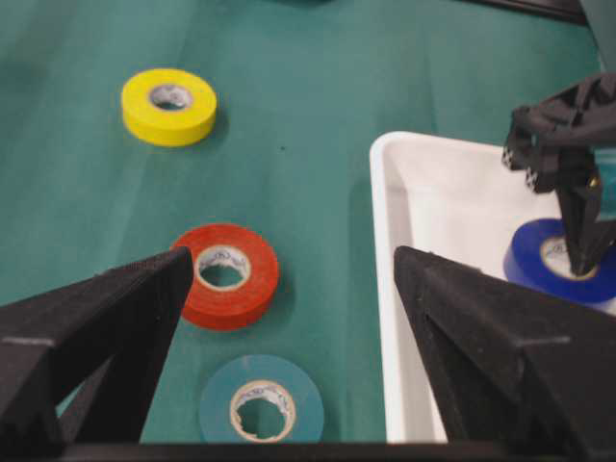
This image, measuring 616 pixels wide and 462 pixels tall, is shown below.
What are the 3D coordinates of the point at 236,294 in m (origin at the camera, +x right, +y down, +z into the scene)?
(-0.042, 0.033, 0.383)

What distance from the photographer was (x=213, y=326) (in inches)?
14.94

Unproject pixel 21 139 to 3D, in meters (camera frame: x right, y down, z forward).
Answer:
(-0.201, -0.072, 0.443)

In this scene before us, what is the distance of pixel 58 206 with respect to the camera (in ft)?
1.36

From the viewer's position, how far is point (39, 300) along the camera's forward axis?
0.349ft

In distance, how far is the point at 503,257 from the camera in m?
0.47

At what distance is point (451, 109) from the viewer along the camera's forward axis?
0.56 m

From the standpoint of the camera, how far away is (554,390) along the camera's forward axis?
7.8cm

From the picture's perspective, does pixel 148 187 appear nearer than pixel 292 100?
Yes

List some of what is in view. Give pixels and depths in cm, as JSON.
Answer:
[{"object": "teal roll", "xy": [259, 404], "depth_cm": 35.7}]

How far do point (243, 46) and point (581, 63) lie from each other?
1.184ft

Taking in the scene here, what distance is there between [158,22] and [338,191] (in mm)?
234

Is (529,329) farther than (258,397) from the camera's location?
No

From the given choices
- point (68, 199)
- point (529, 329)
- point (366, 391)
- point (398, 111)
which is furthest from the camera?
point (398, 111)

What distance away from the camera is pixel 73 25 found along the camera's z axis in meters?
0.53

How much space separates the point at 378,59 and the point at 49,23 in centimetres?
29.1

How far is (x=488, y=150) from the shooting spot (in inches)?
18.67

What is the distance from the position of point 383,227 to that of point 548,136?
0.12 metres
